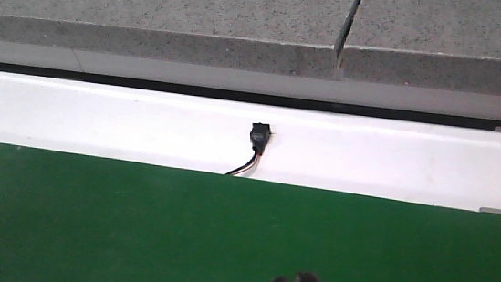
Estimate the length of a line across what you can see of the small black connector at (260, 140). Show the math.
True span ≈ 3.6 cm
Edges: (260, 123), (260, 154)
Span in pixels = 154 - 123 = 31 px
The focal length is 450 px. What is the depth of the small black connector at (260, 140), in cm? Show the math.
Distance = focal length × true span / span in pixels = 450 × 3.6 / 31 = 52.3 cm
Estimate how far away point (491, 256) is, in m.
0.32
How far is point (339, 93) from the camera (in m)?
0.52
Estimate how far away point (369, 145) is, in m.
0.50
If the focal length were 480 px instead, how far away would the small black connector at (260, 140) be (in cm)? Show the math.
Distance = focal length × true span / span in pixels = 480 × 3.6 / 31 = 55.7 cm
